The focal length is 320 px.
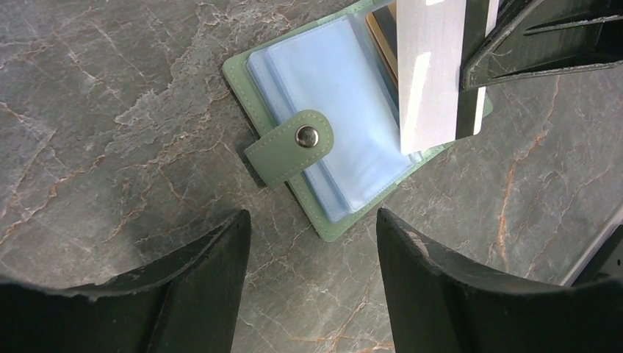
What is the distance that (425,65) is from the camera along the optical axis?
0.164 m

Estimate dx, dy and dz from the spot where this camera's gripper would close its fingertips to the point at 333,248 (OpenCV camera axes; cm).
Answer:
(1.1, 2.0, 2.5)

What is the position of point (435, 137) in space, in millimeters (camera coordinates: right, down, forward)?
(70, -23, 186)

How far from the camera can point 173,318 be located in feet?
0.224

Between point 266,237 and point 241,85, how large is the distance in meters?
0.074

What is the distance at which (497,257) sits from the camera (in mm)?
234

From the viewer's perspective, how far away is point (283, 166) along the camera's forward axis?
142 millimetres

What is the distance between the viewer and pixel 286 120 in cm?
13.9

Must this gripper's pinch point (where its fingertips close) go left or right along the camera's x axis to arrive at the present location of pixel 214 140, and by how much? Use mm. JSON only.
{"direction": "left", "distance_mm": 45}

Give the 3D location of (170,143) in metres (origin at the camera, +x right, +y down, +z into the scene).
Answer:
(-0.065, -0.015, 0.139)

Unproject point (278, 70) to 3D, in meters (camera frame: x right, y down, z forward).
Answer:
(-0.017, -0.049, 0.145)

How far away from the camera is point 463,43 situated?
162 millimetres

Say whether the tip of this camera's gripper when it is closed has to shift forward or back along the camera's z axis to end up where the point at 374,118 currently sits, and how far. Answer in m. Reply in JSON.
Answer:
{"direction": "forward", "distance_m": 0.028}

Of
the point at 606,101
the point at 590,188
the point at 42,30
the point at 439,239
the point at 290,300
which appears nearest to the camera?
the point at 42,30

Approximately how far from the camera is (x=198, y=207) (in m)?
0.144

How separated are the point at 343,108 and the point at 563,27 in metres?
0.116

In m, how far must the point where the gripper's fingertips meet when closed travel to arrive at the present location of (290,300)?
0.047

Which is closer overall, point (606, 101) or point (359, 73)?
point (359, 73)

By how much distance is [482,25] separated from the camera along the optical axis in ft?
0.522

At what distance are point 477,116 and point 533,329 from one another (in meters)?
0.164

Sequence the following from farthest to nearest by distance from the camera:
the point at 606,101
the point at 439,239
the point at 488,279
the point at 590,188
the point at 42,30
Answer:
the point at 606,101, the point at 590,188, the point at 439,239, the point at 42,30, the point at 488,279

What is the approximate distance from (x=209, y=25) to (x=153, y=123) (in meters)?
0.054

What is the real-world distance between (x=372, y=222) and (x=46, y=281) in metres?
0.151

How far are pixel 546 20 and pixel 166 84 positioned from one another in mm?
186

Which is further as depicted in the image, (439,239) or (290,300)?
(439,239)

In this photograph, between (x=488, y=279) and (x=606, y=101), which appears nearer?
(x=488, y=279)

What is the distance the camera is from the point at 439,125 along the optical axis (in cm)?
18.3
